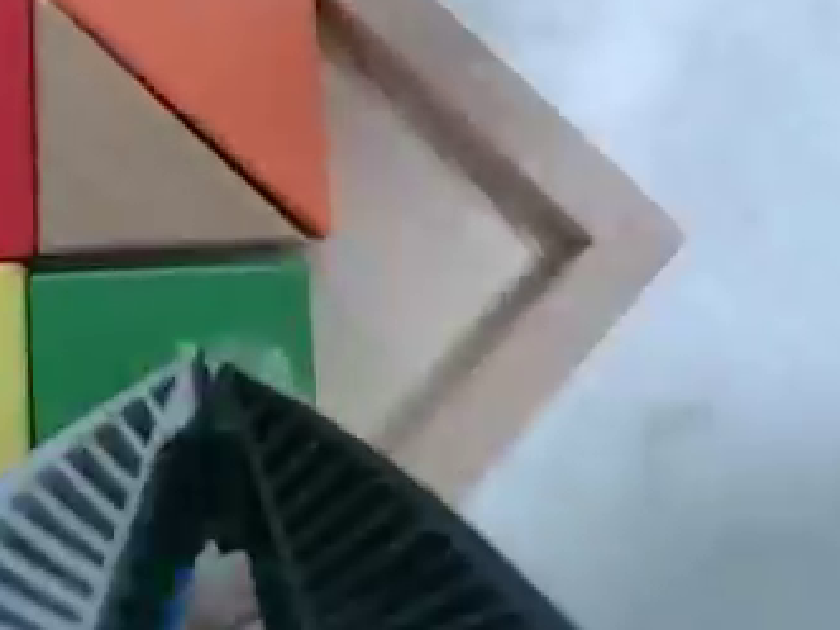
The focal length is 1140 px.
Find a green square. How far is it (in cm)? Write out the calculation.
Pixel: (153, 320)
Edge pixels: (30, 353), (313, 339)
Size in the image = sqrt((313 - 30)^2 + (353 - 339)^2) = 283 px
Actual size: about 3.5 cm
Distance = focal length * actual size / size in the image = 1140 * 3.5 / 283 = 14.1 cm
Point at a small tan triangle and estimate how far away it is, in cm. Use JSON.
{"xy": [110, 155], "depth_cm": 14.4}
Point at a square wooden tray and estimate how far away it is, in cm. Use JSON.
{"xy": [578, 254], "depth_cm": 15.0}
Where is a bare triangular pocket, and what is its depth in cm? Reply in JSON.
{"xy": [413, 234], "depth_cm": 15.4}
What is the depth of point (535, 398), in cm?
14.8
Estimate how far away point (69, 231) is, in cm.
14.2
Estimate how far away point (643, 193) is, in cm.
15.2
